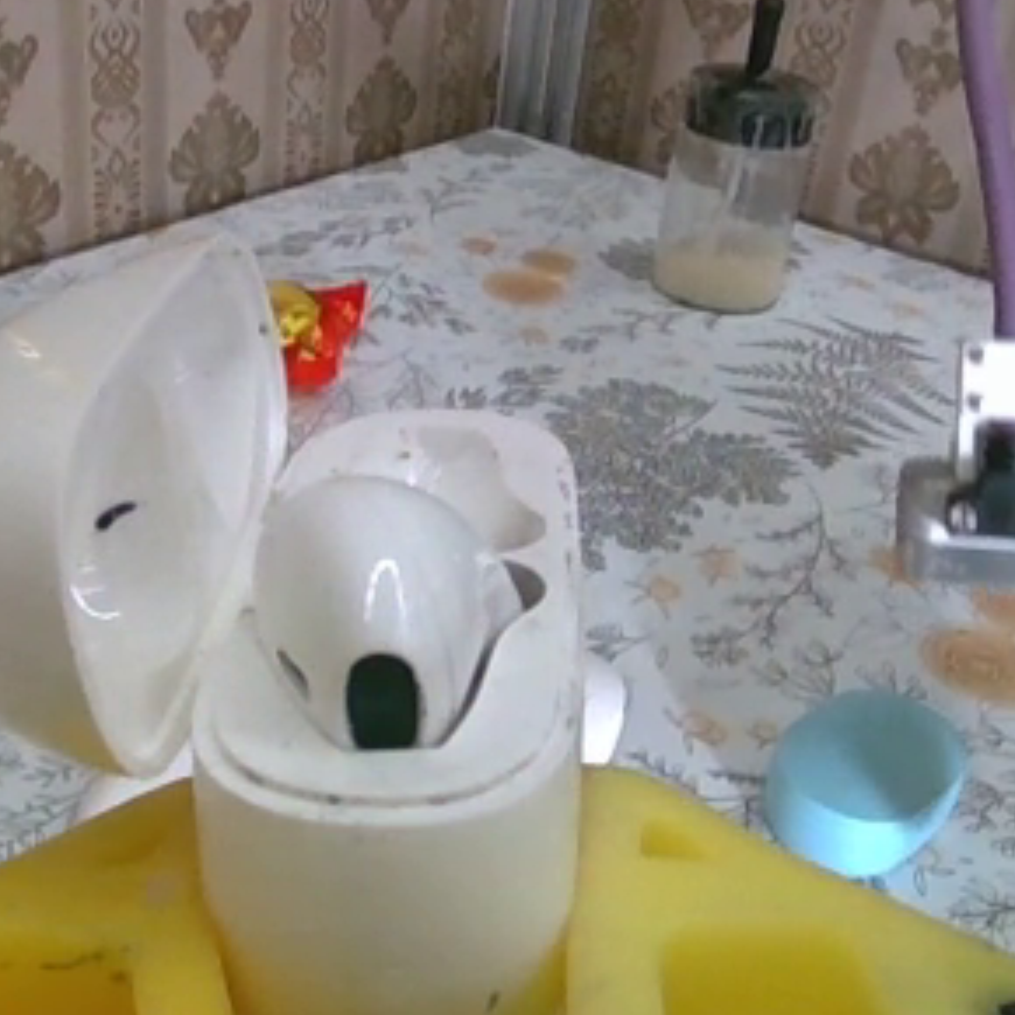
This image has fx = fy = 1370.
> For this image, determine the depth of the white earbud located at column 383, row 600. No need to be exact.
0.07 m.
